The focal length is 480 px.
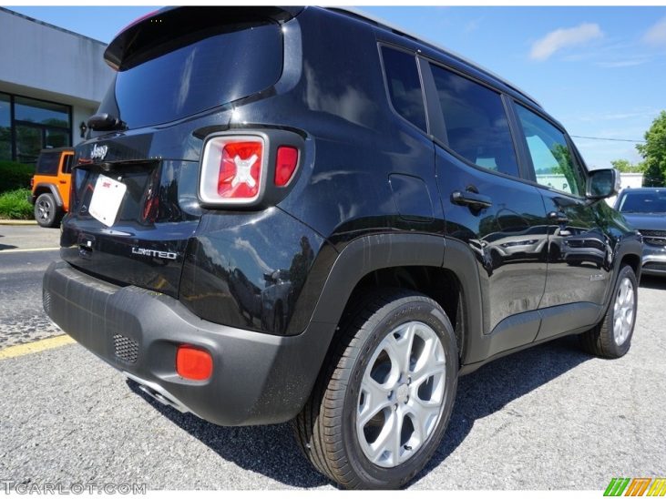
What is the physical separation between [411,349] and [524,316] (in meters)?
0.92

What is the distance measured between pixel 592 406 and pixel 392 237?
199 cm

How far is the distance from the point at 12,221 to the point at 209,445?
1283cm

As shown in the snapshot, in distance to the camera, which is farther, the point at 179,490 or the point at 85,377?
the point at 85,377

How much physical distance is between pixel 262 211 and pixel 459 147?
1.20m

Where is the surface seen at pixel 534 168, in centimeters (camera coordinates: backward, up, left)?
(-292, 50, -124)

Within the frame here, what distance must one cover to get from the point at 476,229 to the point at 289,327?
1.10m

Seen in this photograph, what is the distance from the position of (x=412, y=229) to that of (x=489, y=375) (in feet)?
6.09

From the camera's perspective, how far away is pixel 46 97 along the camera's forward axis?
1725 cm

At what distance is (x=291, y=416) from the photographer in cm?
164

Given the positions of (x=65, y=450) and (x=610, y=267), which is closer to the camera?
(x=65, y=450)

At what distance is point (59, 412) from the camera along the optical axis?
2.34 metres

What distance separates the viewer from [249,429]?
2.34m

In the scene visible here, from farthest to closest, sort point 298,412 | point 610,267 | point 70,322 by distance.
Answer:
point 610,267, point 70,322, point 298,412

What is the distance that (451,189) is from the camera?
2.11 metres

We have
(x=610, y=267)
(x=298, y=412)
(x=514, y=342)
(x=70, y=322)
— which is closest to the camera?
(x=298, y=412)

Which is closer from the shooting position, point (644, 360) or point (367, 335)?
point (367, 335)

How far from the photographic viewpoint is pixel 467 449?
2.29m

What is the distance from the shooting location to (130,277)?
1.82m

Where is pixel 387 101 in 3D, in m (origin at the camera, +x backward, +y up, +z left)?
(-1.96, 0.61, -0.23)

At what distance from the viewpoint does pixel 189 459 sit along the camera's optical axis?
80.3 inches

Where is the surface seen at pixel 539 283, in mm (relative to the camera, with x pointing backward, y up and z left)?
(-2705, -194, -1174)

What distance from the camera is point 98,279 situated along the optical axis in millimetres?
2029
